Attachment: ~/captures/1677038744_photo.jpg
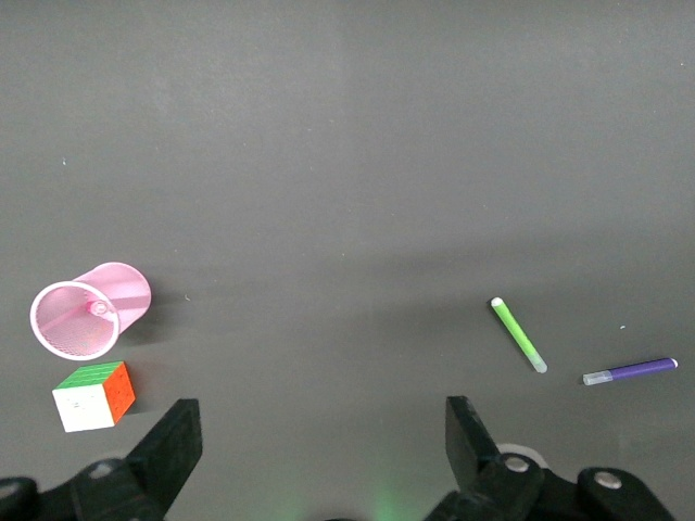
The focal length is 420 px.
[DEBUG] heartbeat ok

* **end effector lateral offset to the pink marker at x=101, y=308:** 24.8 cm to the left
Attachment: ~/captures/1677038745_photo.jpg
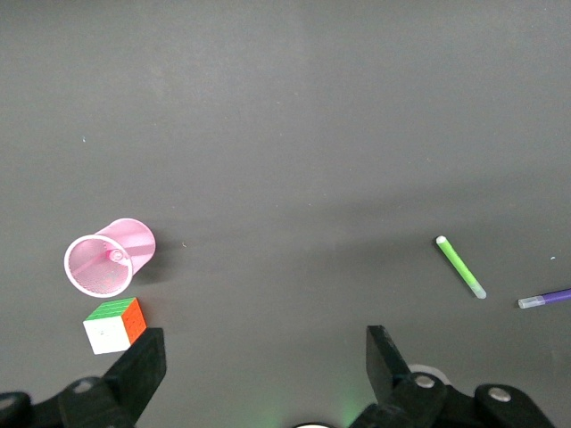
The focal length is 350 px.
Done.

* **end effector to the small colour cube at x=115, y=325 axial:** 34.2 cm
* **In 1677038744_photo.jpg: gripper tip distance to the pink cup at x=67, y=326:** 44.2 cm
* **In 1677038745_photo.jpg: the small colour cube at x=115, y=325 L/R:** left
